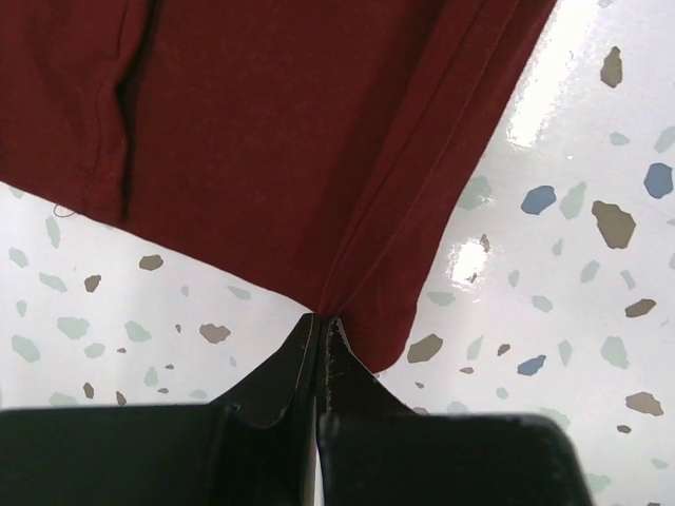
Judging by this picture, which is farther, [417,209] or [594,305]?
[594,305]

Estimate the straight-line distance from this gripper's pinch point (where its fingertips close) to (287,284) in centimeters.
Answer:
6.6

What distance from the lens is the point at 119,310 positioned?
0.740 feet

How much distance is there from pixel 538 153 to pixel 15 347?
303mm

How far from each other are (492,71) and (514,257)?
3.35 inches

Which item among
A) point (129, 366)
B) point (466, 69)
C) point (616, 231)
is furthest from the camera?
point (129, 366)

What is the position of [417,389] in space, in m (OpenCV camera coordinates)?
(0.040, 0.073, 0.223)

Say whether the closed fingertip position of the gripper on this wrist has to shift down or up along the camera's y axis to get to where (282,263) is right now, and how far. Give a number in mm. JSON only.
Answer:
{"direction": "up", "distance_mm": 21}

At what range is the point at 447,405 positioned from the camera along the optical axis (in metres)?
0.225

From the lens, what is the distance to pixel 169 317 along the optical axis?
0.224m

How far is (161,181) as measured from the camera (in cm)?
20.1

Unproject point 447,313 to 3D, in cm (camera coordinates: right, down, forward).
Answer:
(5.2, 2.9, 20.9)

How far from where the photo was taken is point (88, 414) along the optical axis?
33mm

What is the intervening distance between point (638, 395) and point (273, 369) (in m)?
0.213

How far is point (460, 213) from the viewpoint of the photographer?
19.3 cm

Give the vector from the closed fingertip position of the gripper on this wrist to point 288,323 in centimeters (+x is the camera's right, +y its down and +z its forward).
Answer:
(-2.1, 1.1, 7.0)

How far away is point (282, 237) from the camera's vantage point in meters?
0.203

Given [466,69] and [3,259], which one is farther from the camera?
[3,259]

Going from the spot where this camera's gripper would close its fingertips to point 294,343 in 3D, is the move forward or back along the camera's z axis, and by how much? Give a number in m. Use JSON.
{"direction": "back", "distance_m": 0.035}

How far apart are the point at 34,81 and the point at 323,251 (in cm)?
15.7

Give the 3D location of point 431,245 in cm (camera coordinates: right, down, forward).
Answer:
(4.1, -0.5, 19.2)

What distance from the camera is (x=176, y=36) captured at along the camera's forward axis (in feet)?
0.591

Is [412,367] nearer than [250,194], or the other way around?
[250,194]

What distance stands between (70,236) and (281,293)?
0.381 ft

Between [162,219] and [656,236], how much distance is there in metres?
0.237

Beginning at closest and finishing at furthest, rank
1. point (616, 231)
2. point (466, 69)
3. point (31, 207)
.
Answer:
point (466, 69), point (616, 231), point (31, 207)

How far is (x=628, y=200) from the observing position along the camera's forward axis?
18.4 cm
